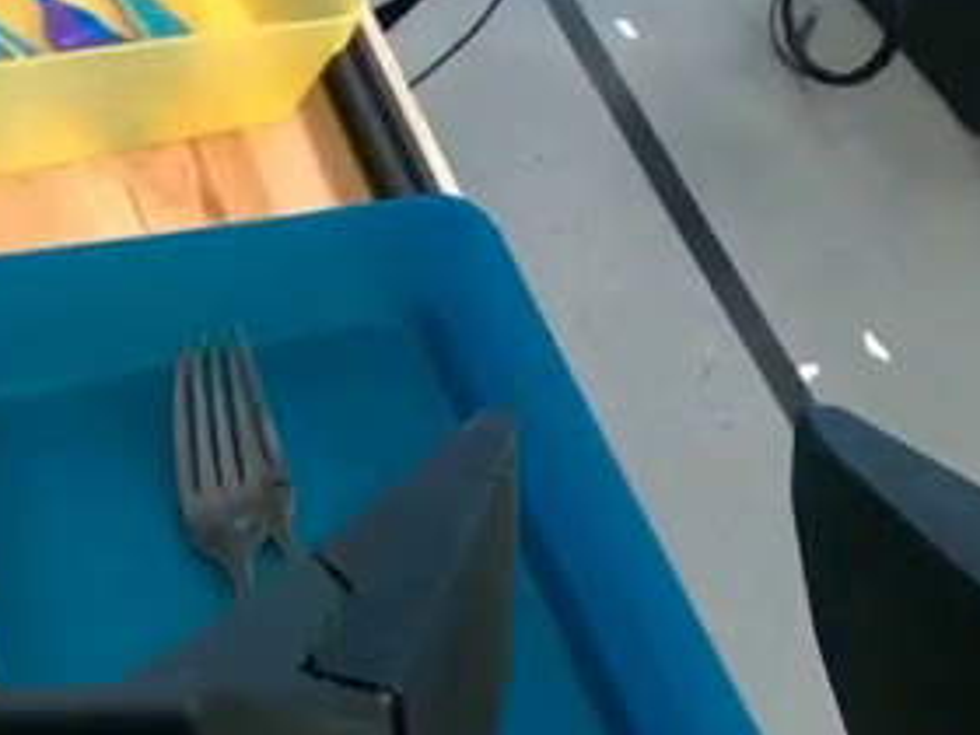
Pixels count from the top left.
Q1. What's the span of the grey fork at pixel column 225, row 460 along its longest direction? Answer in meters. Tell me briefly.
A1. 0.074 meters or so.

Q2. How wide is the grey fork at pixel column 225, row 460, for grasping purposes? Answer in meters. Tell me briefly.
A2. 0.034 meters or so.

